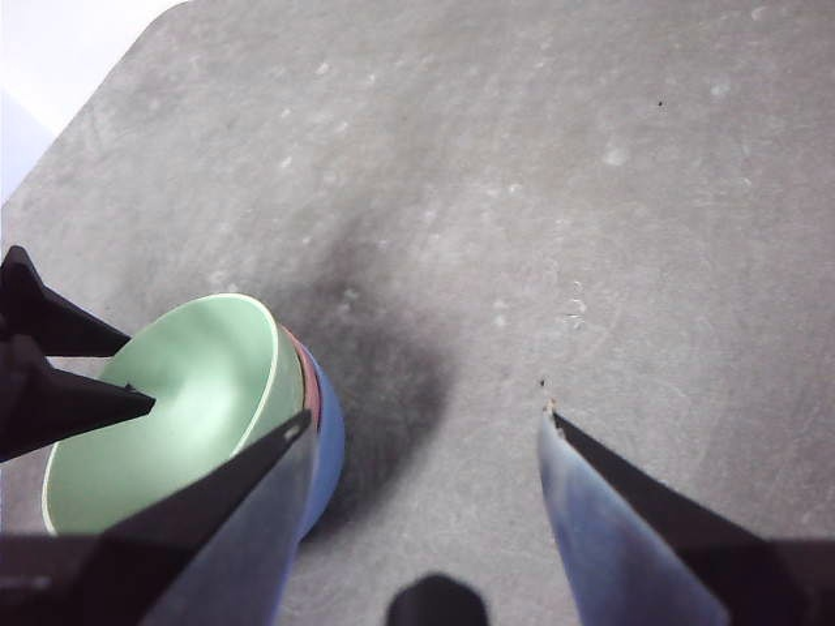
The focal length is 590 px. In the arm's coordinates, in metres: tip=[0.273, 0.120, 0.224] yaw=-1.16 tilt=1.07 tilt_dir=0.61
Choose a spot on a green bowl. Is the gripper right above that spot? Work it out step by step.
Green bowl: pixel (215, 361)
Spot straight below the gripper: (566, 614)
Gap right in the image ≈ -0.188 m
Gap up in the image ≈ 0.140 m
Image right, in the arm's axes = (cos(yaw), sin(yaw)) = (cos(-1.16), sin(-1.16)) = (0.399, -0.917)
Image up, in the arm's axes = (-sin(yaw), cos(yaw)) = (0.917, 0.399)
Move = gap right × image right + gap up × image up = -0.188 × (0.399, -0.917) + 0.140 × (0.917, 0.399) = (0.053, 0.228) m
New position = tip + move = (0.273, 0.120) + (0.053, 0.228) = (0.326, 0.348) m
Length of the move = √(0.053² + 0.228²) = 0.234 m
Lined up (within 0.02 m)? 0.234 ≥ 0.02, so no
